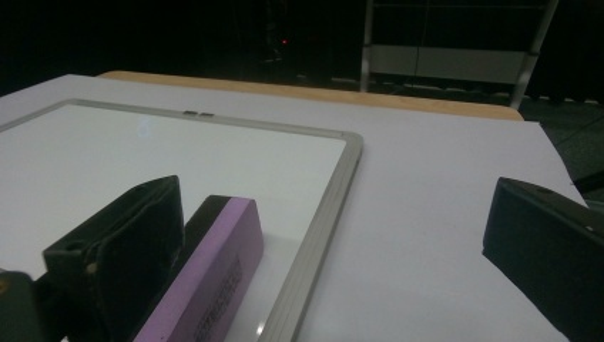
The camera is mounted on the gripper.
Report the point-to-point distance between the eraser located at (214,271) and pixel (251,258).
1. 4cm
2. 2cm
1
Pixel (594,161) from pixel (352,156), distance?
1. 533cm
2. 309cm
3. 179cm
3
Tell me if pixel (251,258) is nearer to the camera than 8.6cm.
1. Yes
2. No
2
So which is further, the eraser located at (214,271) or pixel (594,161)?
1. the eraser located at (214,271)
2. pixel (594,161)
2
